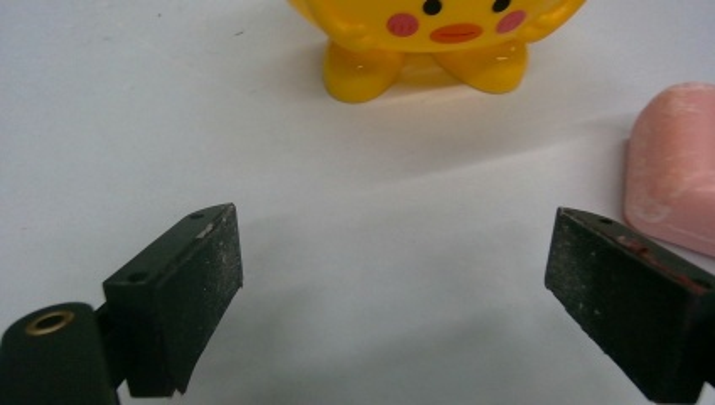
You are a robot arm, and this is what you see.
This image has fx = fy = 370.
**Question:** What depth does the camera see the pink rounded soap bar at <675, 169> at?
(A) 2.1 in (B) 4.3 in
**Answer:** B

**Question:** Distance from camera: which is greater, point <98, 53> or point <373, 194>?
(A) point <98, 53> (B) point <373, 194>
**Answer:** A

**Question:** Depth of point <51, 151> from the viewer?
(A) 2.9 in (B) 10.8 in (C) 5.5 in
**Answer:** C

